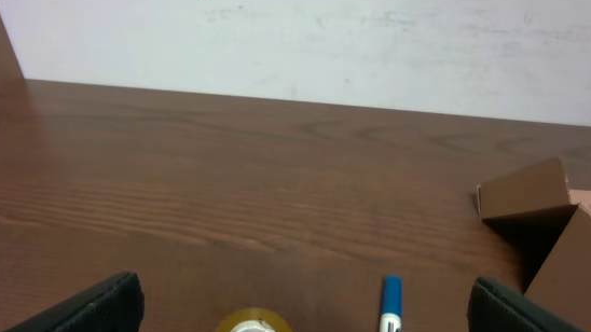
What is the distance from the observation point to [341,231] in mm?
343

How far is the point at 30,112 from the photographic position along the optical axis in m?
0.541

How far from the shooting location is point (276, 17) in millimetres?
534

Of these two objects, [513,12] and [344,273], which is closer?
[344,273]

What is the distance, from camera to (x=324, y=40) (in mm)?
542

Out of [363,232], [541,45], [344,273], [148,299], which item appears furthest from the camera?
[541,45]

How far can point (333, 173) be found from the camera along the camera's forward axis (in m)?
0.429

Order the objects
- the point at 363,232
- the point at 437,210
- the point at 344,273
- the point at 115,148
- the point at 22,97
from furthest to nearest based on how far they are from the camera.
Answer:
the point at 22,97 → the point at 115,148 → the point at 437,210 → the point at 363,232 → the point at 344,273

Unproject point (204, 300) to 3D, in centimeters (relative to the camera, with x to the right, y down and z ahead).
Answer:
(-7.1, 10.5, 27.4)

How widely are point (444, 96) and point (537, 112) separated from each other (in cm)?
15.4

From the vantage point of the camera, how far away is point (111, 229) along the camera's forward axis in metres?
0.336

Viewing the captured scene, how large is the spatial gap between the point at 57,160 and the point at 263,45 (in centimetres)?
32.8

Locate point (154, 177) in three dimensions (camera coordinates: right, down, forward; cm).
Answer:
(-16.3, 1.3, 40.9)

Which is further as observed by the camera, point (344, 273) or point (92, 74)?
point (92, 74)

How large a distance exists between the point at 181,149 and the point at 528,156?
0.475 metres

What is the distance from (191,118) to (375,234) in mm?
342

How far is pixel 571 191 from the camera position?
0.818 feet

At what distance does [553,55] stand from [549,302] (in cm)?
42.3

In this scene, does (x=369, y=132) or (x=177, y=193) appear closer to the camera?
(x=177, y=193)

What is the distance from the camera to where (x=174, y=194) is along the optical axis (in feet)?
1.262

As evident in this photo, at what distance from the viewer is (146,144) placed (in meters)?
0.469

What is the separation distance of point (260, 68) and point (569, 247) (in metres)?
0.475

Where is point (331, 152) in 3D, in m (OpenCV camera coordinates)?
(0.048, -0.018, 0.469)
